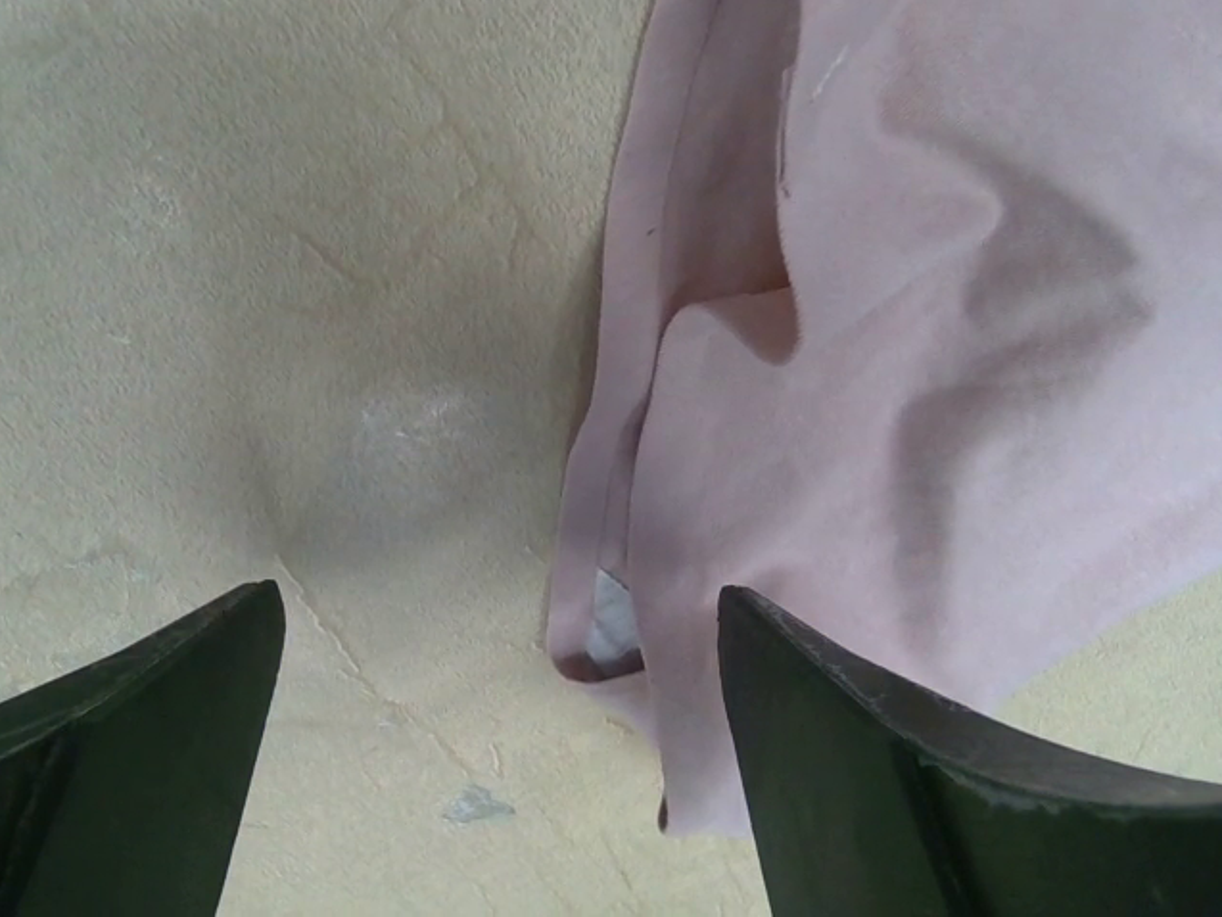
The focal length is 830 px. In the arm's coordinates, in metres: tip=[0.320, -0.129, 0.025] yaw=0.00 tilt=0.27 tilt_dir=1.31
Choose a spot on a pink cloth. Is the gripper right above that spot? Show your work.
Pink cloth: at (965, 407)
Going straight down, the gripper lands at: (494, 543)
Error right in the image ≈ 0.085 m
Error up in the image ≈ 0.029 m
Image right, in the arm's axes = (cos(yaw), sin(yaw)) = (cos(0.00), sin(0.00)) = (1.000, 0.000)
Image up, in the arm's axes = (-sin(yaw), cos(yaw)) = (0.000, 1.000)
Move = error right · image right + error up · image up = 0.085 · (1.000, 0.000) + 0.029 · (0.000, 1.000) = (0.085, 0.029) m
Goal = tip + move = (0.320, -0.129) + (0.085, 0.029) = (0.405, -0.100) m
Distance to move = √(0.085² + 0.029²) = 0.090 m
Lined up (within 0.02 m)? 0.090 ≥ 0.02, so no
